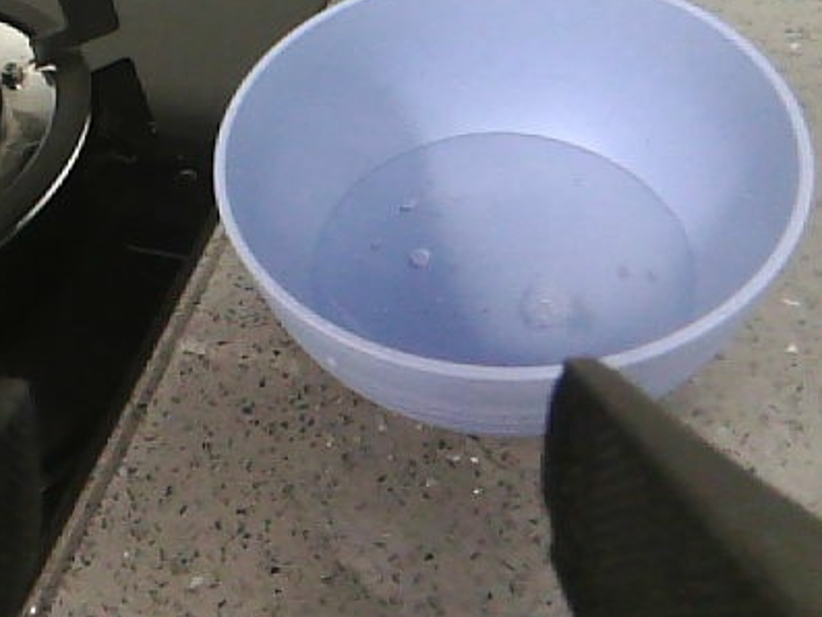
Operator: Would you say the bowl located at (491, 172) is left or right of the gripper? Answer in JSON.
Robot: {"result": "right"}
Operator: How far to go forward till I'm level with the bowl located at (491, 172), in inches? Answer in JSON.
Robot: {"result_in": 7.9}
